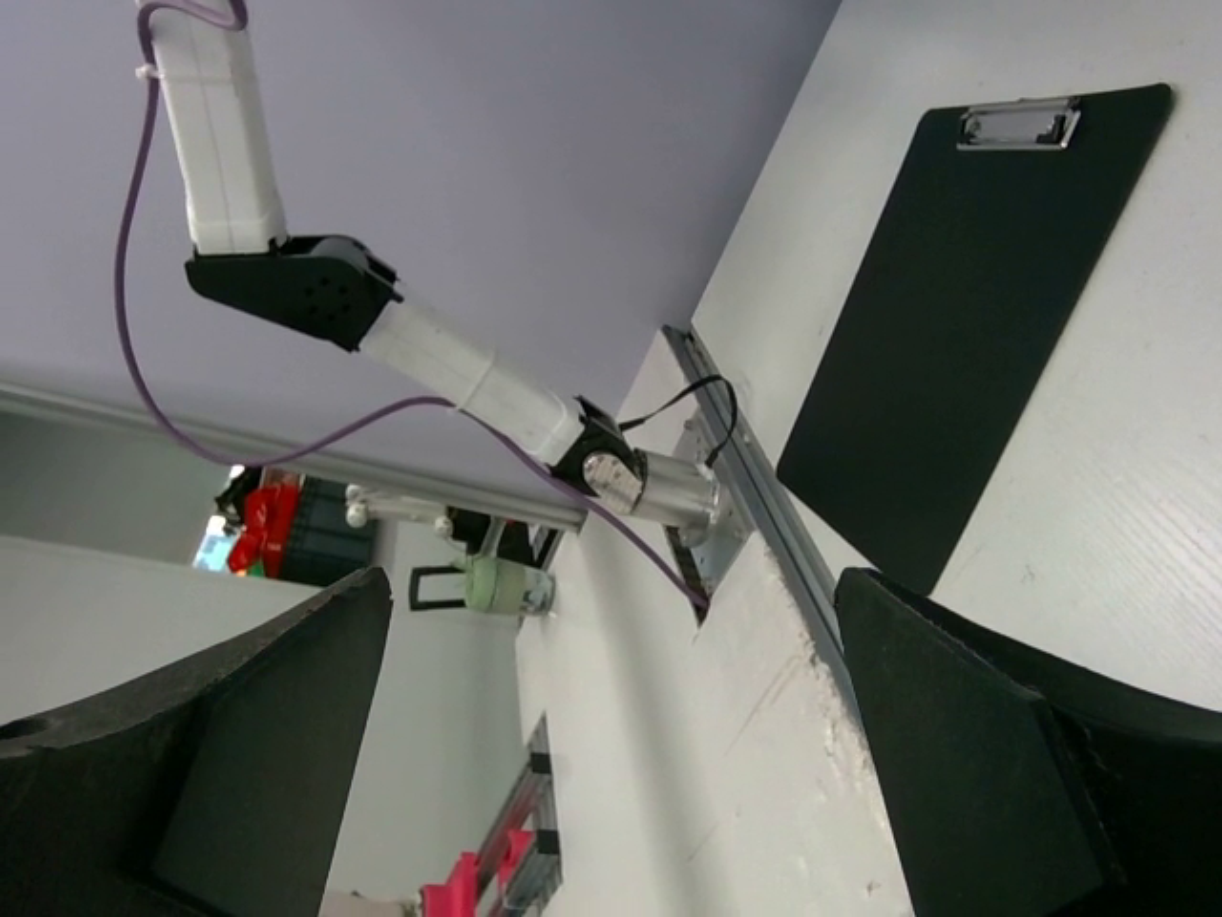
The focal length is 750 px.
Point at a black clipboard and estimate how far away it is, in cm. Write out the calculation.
Position in the image: (1007, 199)
Endpoints: (839, 532), (1053, 100)
Size in the image = sqrt((1053 - 839)**2 + (532 - 100)**2) = 482 px
Physical size ~ 30.3 cm
Distance = focal length * physical size / size in the image = 750 * 30.3 / 482 = 47.1 cm
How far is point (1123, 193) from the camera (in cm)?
39.1
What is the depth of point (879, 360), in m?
0.552
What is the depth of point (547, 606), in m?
1.128
